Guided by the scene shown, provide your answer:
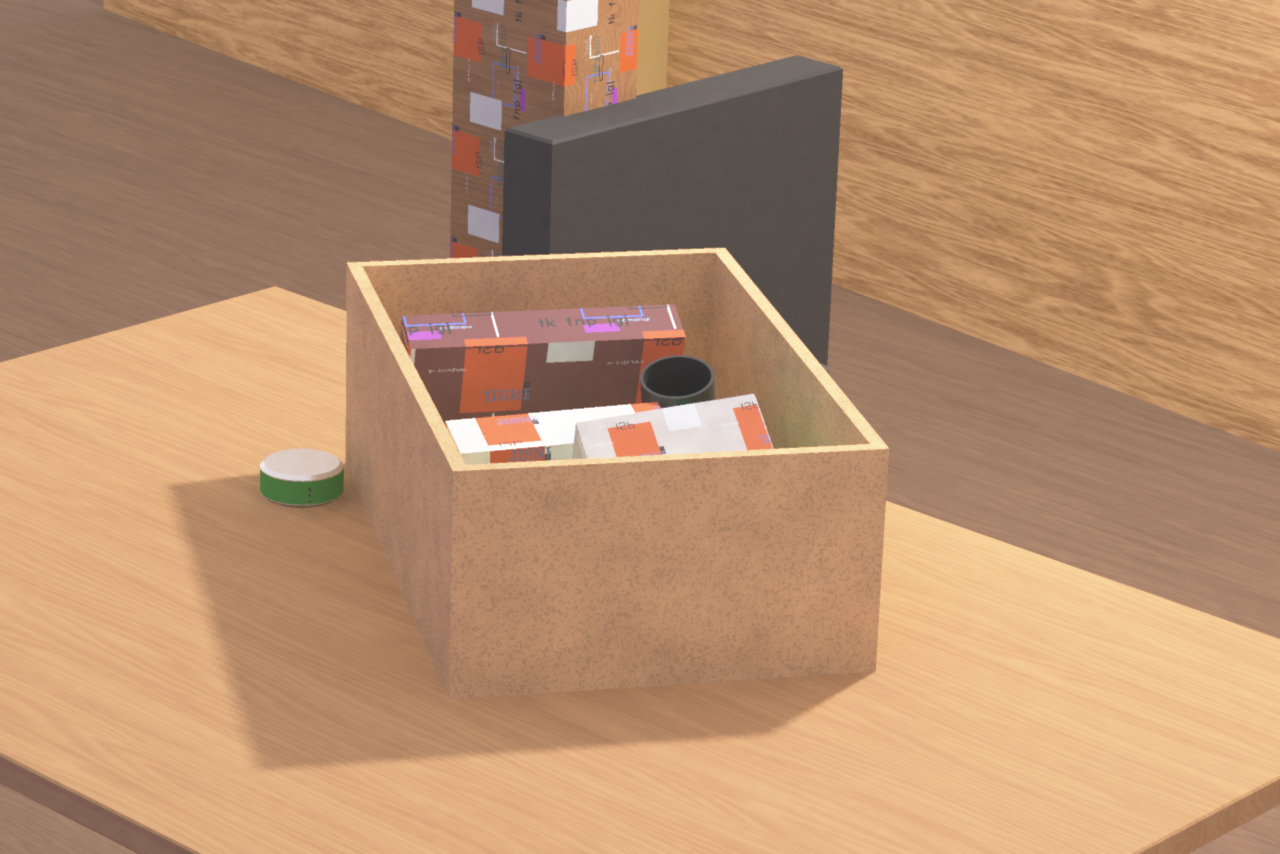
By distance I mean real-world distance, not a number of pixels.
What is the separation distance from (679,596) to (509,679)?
0.171 metres

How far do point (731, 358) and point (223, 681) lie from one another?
0.737m

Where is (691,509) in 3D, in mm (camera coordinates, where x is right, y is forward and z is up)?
(46, 3379, -74)

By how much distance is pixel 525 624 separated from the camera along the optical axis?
338.1 centimetres

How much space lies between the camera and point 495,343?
372.1 cm

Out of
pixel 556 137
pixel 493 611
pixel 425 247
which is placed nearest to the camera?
pixel 493 611

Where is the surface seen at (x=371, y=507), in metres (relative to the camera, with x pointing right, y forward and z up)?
(-0.269, 3.778, -0.081)

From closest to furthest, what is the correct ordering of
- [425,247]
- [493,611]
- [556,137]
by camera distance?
[493,611], [556,137], [425,247]

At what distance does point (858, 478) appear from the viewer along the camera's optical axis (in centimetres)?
340.6

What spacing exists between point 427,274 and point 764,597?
2.084 ft

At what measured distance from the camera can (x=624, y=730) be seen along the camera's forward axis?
334.0 centimetres

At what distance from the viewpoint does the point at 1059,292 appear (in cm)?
653.9

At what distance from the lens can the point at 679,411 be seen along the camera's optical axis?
11.485 ft

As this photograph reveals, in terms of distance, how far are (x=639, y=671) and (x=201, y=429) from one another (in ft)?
2.577

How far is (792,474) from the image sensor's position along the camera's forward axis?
339.0cm

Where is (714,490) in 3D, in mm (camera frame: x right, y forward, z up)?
(67, 3378, -57)

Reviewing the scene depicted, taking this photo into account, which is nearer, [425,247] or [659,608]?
[659,608]

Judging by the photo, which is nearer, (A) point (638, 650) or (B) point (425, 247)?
(A) point (638, 650)

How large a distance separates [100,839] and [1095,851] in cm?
193.8

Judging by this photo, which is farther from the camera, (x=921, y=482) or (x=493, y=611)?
(x=921, y=482)

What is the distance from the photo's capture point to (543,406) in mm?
3782

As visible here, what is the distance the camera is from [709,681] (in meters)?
3.444

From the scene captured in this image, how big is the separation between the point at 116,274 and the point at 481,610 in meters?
3.648
